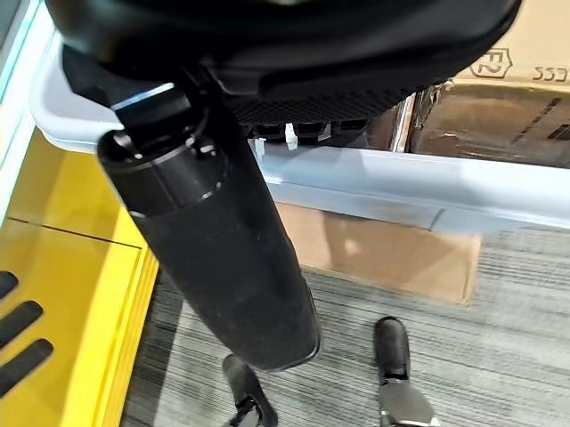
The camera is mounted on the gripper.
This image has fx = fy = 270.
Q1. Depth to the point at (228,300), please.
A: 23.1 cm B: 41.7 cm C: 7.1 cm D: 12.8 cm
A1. C

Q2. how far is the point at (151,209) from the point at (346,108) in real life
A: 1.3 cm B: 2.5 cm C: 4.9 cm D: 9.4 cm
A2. C

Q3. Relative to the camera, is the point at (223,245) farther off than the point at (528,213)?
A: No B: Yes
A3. A

